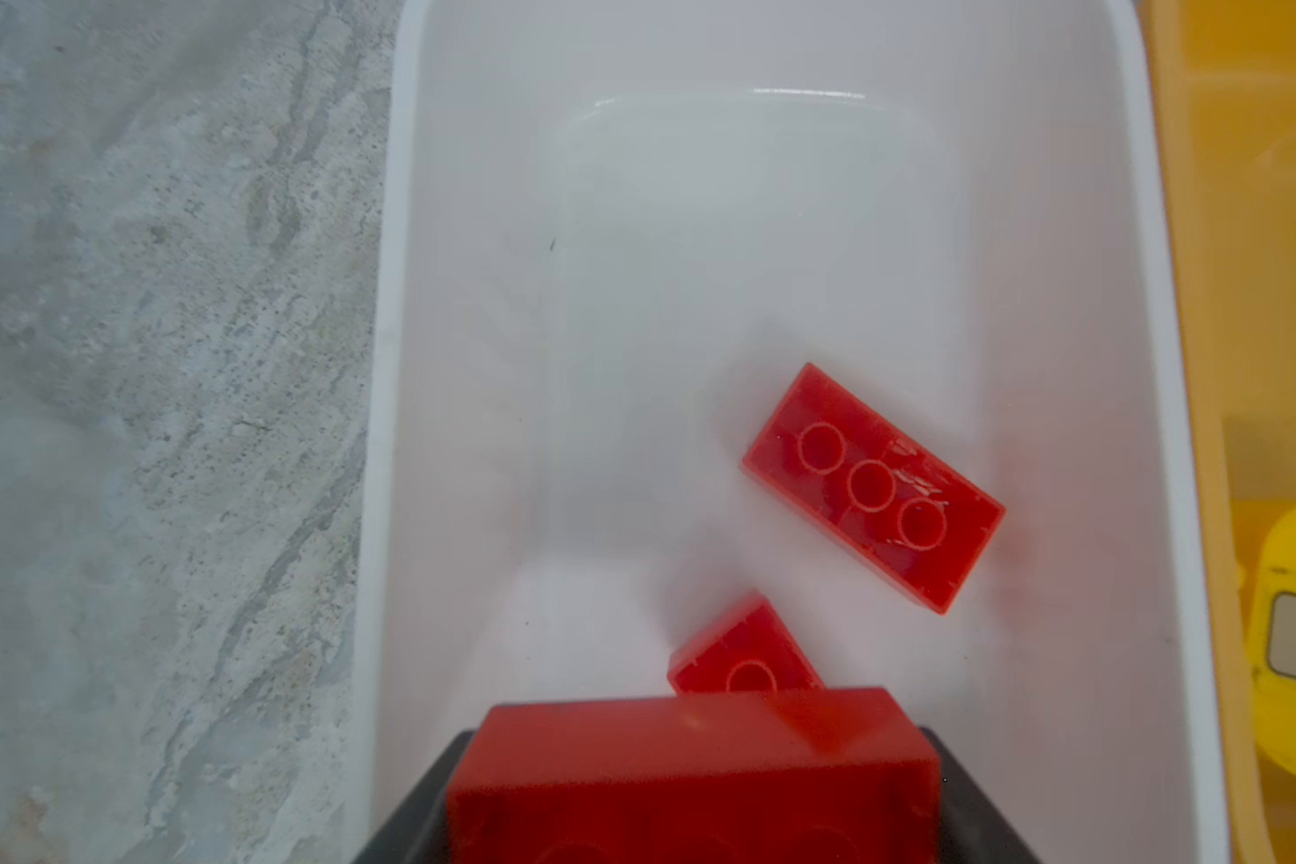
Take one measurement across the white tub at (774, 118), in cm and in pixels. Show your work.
True size ≈ 16.3 cm
Opposite edges: (374, 382), (1184, 415)
Size in pixels = √((1184 - 374)² + (415 - 382)²) = 811 px
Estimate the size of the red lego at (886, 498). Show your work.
True size ≈ 6.4 cm
Opposite edges: (774, 414), (974, 563)
Size in pixels = √((974 - 774)² + (563 - 414)²) = 249 px
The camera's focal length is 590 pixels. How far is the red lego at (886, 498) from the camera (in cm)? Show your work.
Distance from the camera = focal length · true size / size in pixels = 590 · 6.4 / 249 = 15.2 cm
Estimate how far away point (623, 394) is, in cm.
18.4
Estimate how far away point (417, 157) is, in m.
0.128
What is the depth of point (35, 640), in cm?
17.7
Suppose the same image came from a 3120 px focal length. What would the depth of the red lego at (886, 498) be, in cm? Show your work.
Distance from the camera = focal length · true size / size in pixels = 3120 · 6.4 / 249 = 80.2 cm
